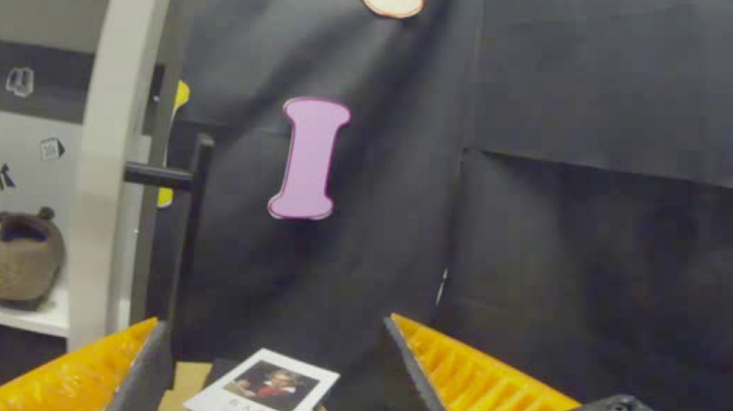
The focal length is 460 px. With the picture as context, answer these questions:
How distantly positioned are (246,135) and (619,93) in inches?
27.76

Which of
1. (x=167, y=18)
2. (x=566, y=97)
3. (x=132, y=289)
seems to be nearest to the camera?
(x=167, y=18)

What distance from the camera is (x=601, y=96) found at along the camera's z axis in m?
0.70

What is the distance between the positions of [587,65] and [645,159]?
0.22 m

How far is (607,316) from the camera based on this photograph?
0.72 metres

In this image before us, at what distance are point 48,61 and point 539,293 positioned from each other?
98.3 cm

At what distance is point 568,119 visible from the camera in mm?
763

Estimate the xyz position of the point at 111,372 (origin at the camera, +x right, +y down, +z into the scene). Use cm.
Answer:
(-6.9, 5.8, 10.6)

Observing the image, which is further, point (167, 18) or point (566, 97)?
point (566, 97)

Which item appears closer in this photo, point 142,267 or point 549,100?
point 142,267

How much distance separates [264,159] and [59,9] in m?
0.50

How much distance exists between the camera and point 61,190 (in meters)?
0.56

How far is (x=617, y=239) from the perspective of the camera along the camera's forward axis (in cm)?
70.8

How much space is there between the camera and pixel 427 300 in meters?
1.09

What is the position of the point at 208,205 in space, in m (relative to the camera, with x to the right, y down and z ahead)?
(-0.310, 0.004, 0.854)

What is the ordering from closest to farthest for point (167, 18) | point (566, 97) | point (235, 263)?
point (167, 18), point (566, 97), point (235, 263)

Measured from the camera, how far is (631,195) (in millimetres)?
682

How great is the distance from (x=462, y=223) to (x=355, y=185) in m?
0.27

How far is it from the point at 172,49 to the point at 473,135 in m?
0.76

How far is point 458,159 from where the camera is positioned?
100.1 cm

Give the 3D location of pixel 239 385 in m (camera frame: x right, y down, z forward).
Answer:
(-0.192, 0.344, 0.670)

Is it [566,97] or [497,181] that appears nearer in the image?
[566,97]

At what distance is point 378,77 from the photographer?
35.02 inches
